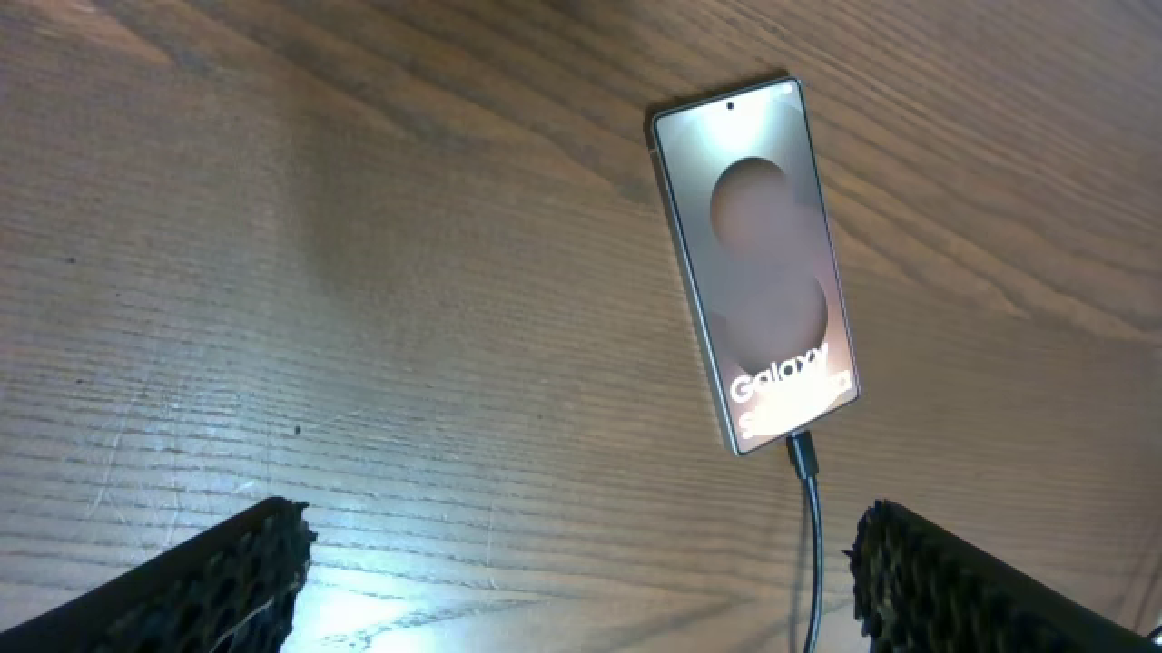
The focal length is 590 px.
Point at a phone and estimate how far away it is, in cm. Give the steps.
Position in the image: (732, 153)
Opposite edges: (721, 97), (804, 426)
Span in pixels = √((804 - 721)² + (426 - 97)²) = 339 px
Actual span ≈ 15.9 cm
Depth = focal length × actual span / span in pixels = 590 × 15.9 / 339 = 27.7 cm
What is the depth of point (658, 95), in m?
0.25
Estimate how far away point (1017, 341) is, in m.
0.36
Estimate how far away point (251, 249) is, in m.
0.20
